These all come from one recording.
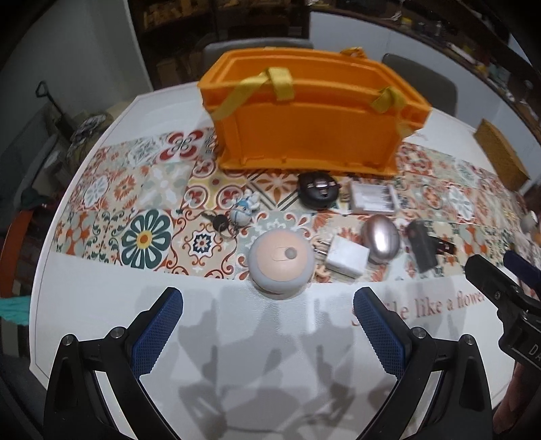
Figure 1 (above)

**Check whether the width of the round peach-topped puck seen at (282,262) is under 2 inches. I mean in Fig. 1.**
No.

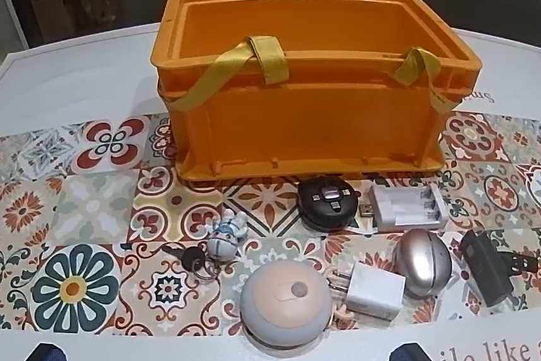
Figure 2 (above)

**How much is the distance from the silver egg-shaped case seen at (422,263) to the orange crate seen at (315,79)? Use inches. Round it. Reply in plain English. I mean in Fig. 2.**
Straight line: 7 inches.

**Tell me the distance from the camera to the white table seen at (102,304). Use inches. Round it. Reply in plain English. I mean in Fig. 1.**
It's about 8 inches away.

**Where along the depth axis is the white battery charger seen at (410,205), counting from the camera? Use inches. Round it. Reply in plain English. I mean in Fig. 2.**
14 inches, roughly.

